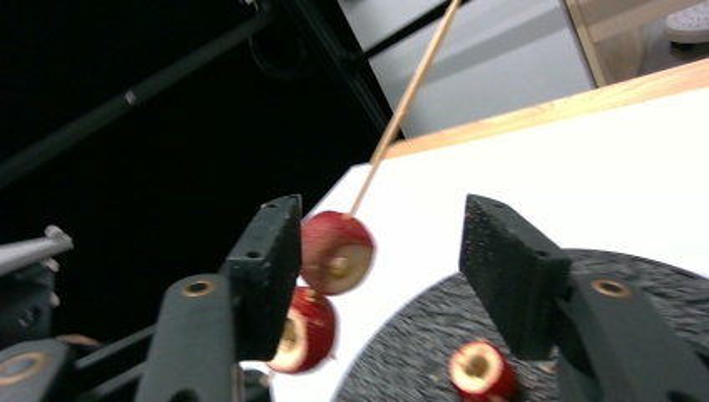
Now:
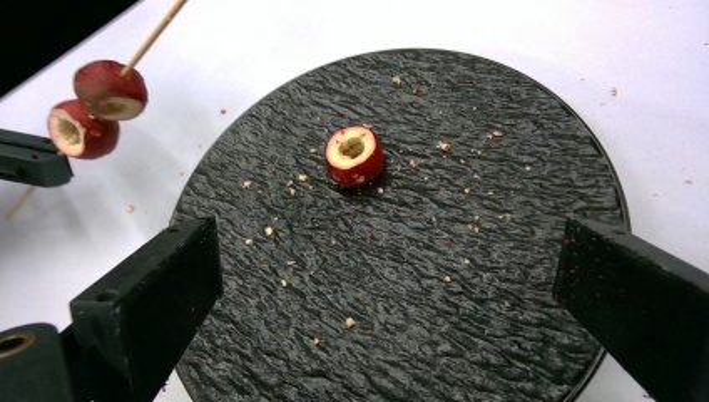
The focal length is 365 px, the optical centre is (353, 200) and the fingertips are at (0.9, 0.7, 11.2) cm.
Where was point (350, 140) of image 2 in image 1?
[472, 360]
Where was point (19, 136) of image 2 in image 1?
out of view
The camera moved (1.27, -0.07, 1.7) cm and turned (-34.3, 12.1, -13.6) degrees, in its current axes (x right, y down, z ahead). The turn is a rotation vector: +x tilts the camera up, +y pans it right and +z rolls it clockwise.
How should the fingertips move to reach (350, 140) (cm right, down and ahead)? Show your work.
In image 1: (472, 360)
Lens distortion: small
With the camera's turn undone = (472, 360) rotated by (34.3, -12.1, 13.6) degrees = (373, 143)
Disparity in x = 373 - 350 = 23 px
Pixels from centre = 373 - 353 = 20 px
Depth = (focal length * move right - pixels from centre * move ahead) / disparity = (365 * 1.27 - 20 * 1.7) / 23 = (463.55 - 34) / 23 = 429.55 / 23 = 18.7 cm
Right of the camera = (x - centre x) * depth / focal length = (350 - 353) * 18.7 / 365 = -0.2 cm
Down from the camera = (y - centre y) * depth / focal length = (140 - 200) * 18.7 / 365 = -3.1 cm
Offset = (right, down, depth) - fingertips = (-0.2, -3.1, 18.7) - (0.9, 0.7, 11.2) = (-1.1, -3.8, 7.5) cm
Is that point where the fingertips would close? no
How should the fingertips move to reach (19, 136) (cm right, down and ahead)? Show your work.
In image 1: out of view, so can't triangulate
Depth ≈ 21.4 cm
Right of the camera ≈ -19.8 cm
Down from the camera ≈ -3.8 cm
Offset = (right, down, depth) - fingertips = (-19.8, -3.8, 21.4) - (0.9, 0.7, 11.2) = (-20.7, -4.5, 10.2) cm
Is that point where the fingertips would close? no
